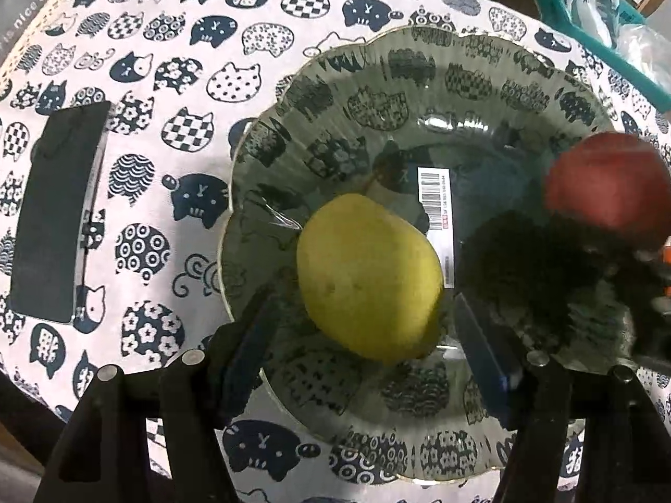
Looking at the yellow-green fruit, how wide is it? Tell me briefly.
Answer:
Approximately 6.7 cm.
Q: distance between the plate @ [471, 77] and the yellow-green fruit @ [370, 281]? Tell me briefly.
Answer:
Around 17.8 cm.
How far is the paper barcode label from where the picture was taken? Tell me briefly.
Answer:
Close to 19.0 cm.
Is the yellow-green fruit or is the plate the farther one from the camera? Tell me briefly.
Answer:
The plate is the farther one.
